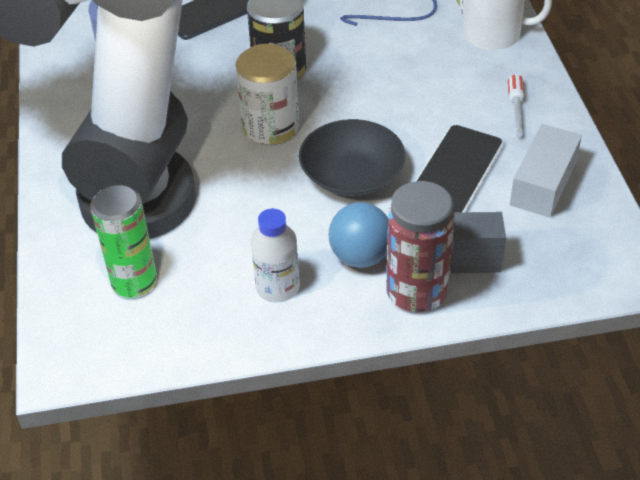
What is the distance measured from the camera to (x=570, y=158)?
1294 millimetres

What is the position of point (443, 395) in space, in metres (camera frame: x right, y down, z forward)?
(0.252, 0.317, 2.218)

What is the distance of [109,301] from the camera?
4.012 ft

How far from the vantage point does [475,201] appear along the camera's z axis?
1314mm

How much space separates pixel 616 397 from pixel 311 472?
2.097 feet

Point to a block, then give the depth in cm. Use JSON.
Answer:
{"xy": [545, 170], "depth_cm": 128.1}

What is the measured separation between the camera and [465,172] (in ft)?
4.384

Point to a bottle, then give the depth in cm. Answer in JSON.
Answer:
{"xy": [275, 257], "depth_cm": 115.9}

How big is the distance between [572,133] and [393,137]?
218mm

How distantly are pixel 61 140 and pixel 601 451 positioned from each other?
4.129ft

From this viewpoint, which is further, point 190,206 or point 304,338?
point 190,206

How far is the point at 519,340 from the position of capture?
1191mm

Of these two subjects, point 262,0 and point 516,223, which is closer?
point 516,223

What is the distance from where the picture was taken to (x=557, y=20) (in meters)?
3.056

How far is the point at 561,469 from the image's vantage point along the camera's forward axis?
2096mm

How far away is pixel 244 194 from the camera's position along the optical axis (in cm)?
133.2

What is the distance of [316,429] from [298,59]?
952 millimetres

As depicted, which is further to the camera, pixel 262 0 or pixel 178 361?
pixel 262 0

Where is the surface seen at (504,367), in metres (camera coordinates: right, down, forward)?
(0.384, 0.265, 2.261)
